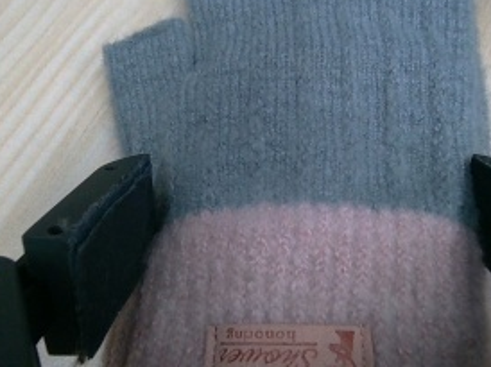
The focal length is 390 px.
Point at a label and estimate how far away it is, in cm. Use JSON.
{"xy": [246, 344], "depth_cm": 7.8}
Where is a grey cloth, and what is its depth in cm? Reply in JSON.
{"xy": [298, 97], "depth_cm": 9.9}
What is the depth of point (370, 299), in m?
0.08
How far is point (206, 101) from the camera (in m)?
0.10
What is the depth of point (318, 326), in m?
0.08
